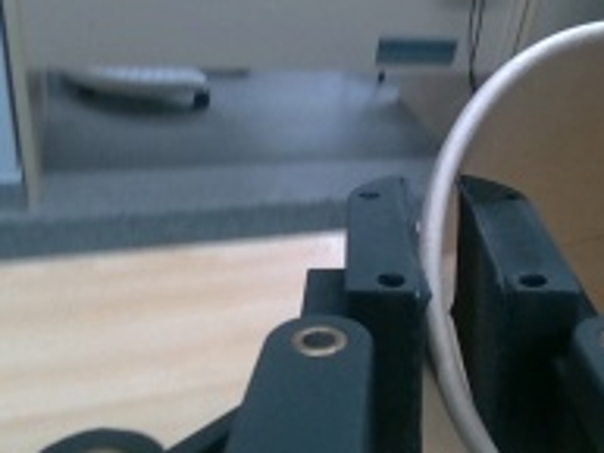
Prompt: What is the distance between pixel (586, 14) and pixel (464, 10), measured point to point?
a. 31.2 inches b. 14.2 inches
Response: b.

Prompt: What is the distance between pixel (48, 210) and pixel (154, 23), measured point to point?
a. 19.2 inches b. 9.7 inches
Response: a.

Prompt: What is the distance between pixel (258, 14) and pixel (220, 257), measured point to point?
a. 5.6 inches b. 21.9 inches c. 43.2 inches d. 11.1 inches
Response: c.

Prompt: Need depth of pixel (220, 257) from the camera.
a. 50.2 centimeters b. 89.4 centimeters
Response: a.

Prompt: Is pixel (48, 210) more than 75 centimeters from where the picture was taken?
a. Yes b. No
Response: a.

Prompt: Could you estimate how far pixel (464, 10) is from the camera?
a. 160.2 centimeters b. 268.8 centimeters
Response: a.

